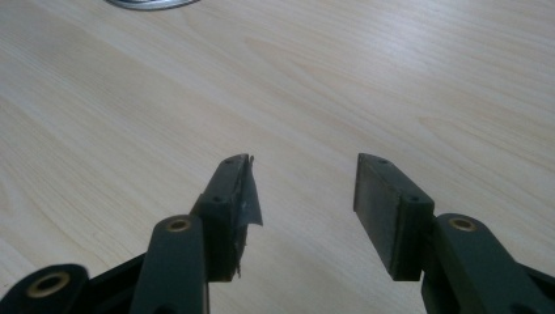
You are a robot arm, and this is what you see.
(1) Based on this photo, what's the distance between the surface at (469, 140) and the surface at (237, 246)?
a) 0.178 metres
b) 0.114 metres
c) 0.072 metres
Solution: a) 0.178 metres
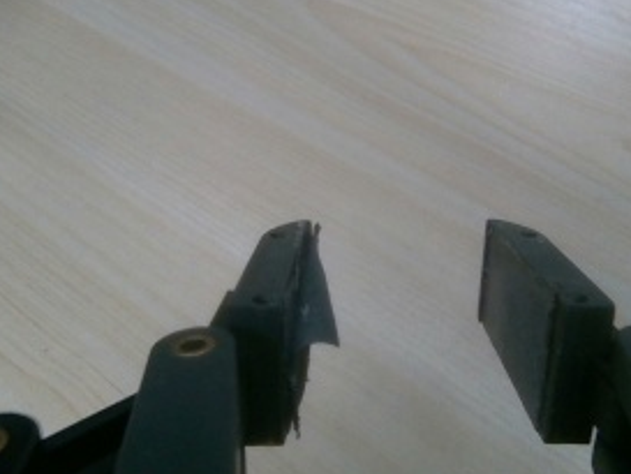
(2) Based on this photo, what's the distance between the surface at (470, 389) and the surface at (65, 396)?
a) 0.129 metres
b) 0.256 metres
c) 0.509 metres
Solution: a) 0.129 metres
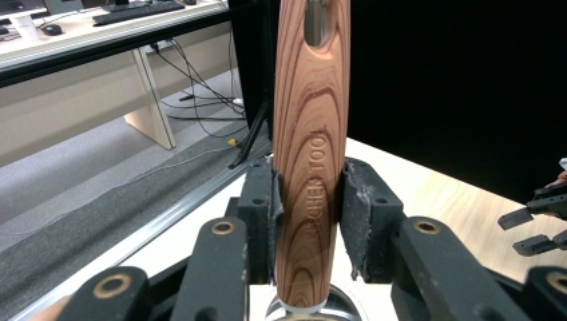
(3) Based on this photo, what's the distance between the surface at (90, 183) and the surface at (367, 207)?
a) 1.893 metres
b) 3.836 metres
c) 7.774 metres
Solution: a) 1.893 metres
